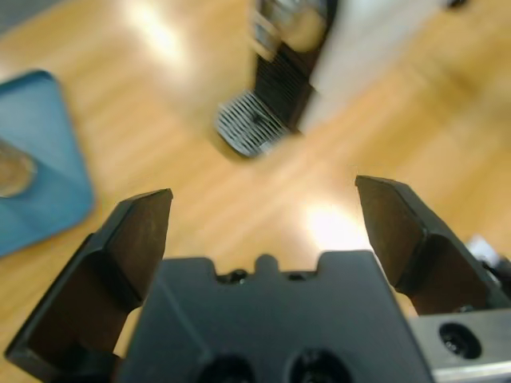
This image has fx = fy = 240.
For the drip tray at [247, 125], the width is 85 millimeters.
